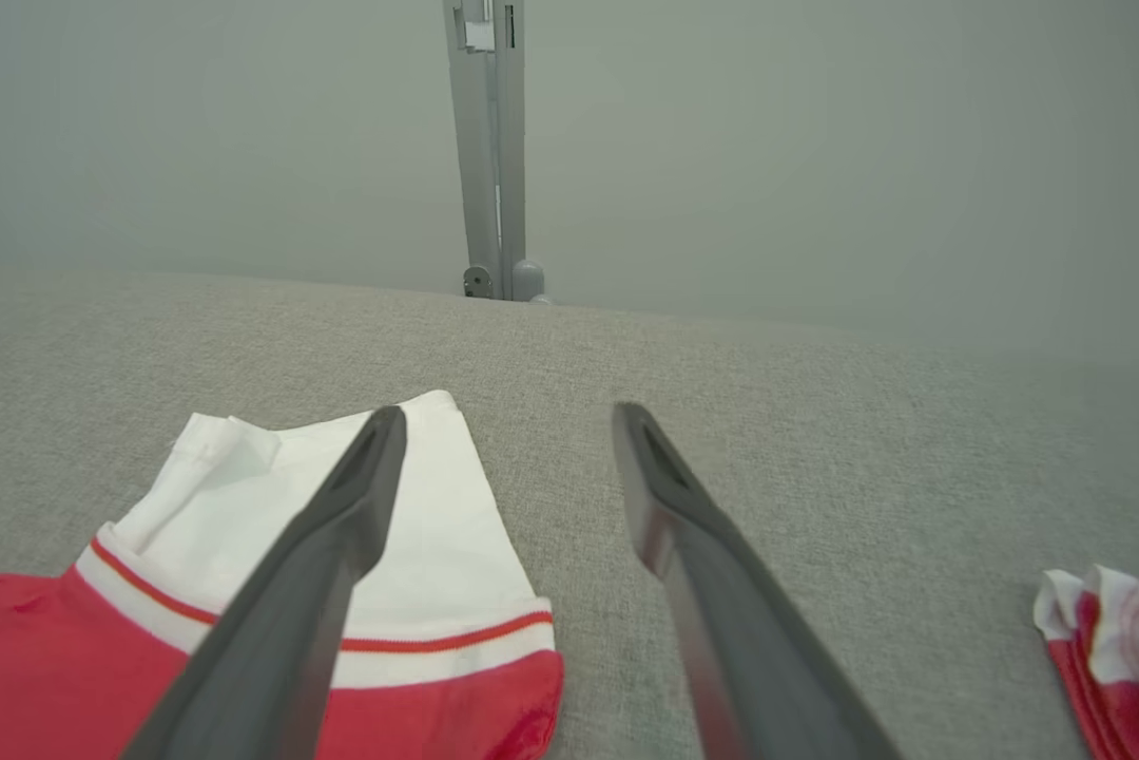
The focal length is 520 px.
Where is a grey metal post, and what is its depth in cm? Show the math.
Pixel: (482, 148)
Opposite edges: (458, 153), (524, 148)
Size in pixels = √((524 − 458)² + (153 − 148)²) = 66 px
Real size ≈ 7.2 cm
Depth = focal length × real size / size in pixels = 520 × 7.2 / 66 = 56.7 cm
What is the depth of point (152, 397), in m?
0.264
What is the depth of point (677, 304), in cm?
62.4
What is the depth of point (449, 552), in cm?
18.5
